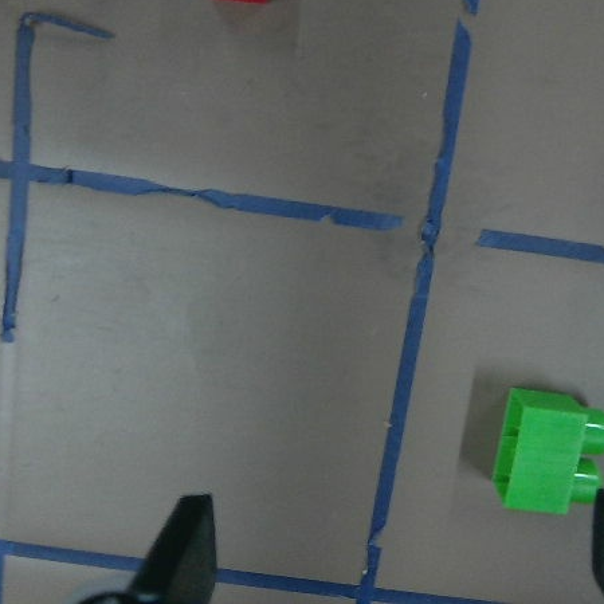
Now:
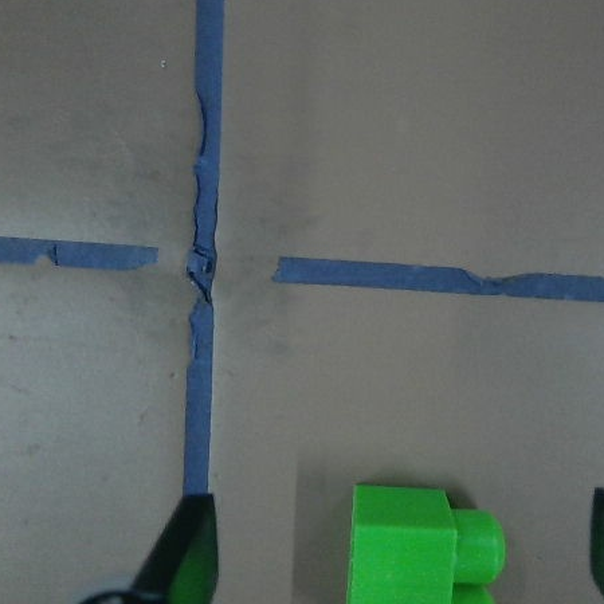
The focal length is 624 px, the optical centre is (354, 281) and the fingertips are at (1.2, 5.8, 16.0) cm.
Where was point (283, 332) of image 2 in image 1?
[477, 279]
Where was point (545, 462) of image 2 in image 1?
out of view
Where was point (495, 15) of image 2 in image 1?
out of view
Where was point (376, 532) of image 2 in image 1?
[537, 413]
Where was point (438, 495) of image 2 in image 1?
[568, 398]
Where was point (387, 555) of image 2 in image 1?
[542, 429]
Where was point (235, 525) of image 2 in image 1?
[427, 408]
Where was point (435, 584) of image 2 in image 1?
[570, 449]
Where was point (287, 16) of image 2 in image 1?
[508, 71]
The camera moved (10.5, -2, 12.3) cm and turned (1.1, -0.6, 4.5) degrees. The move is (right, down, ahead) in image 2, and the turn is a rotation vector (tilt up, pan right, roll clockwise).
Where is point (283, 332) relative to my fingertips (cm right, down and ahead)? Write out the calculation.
Match in image 1: (477, 279)
Lens distortion: small
Without the rotation = (477, 279) rotated by (-1.1, 0.6, -4.5) degrees = (484, 281)
Parallax in x = 484 - 283 = 201 px
Pixels from centre = 484 - 354 = 130 px
Depth = (focal length * move right - pixels from centre * move ahead) / parallax = (624 * 10.5 - 130 * 12.3) / 201 = (6552 - 1599) / 201 = 4953 / 201 = 24.6 cm
Right of the camera = (x - centre x) * depth / focal length = (283 - 354) * 24.6 / 624 = -2.8 cm
Down from the camera = (y - centre y) * depth / focal length = (332 - 281) * 24.6 / 624 = 2.0 cm
Offset = (right, down, depth) - fingertips = (-2.8, 2.0, 24.6) - (1.2, 5.8, 16.0) = (-4.0, -3.8, 8.6) cm
Between the fingers? no
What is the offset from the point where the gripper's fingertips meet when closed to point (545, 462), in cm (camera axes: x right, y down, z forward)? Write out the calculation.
Match in image 1: out of view, so can't triangulate
Depth by eye ≈ 25.5 cm
Right of the camera = (x - centre x) * depth / focal length = (545 - 354) * 25.5 / 624 = 7.8 cm
Down from the camera = (y - centre y) * depth / focal length = (462 - 281) * 25.5 / 624 = 7.4 cm
Offset = (right, down, depth) - fingertips = (7.8, 7.4, 25.5) - (1.2, 5.8, 16.0) = (6.6, 1.6, 9.5) cm
Between the fingers? no
